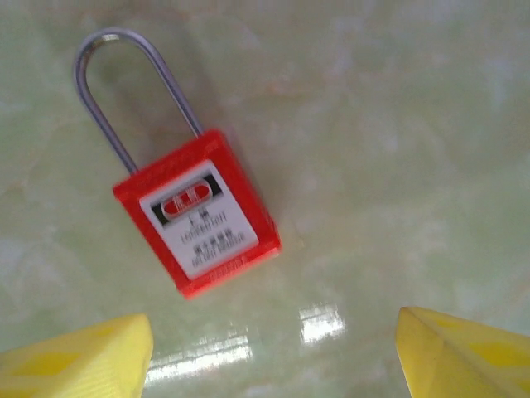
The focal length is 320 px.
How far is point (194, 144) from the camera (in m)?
0.099
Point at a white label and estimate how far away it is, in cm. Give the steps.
Location: (195, 215)
Endpoints: (174, 180), (222, 261)
Size in pixels = √((222 − 174)² + (261 − 180)²) = 94 px
Physical size ≈ 3.1 cm
Distance from the camera = focal length × physical size / size in pixels = 320 × 3.1 / 94 = 10.6 cm
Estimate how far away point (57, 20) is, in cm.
10.8
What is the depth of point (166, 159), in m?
0.100
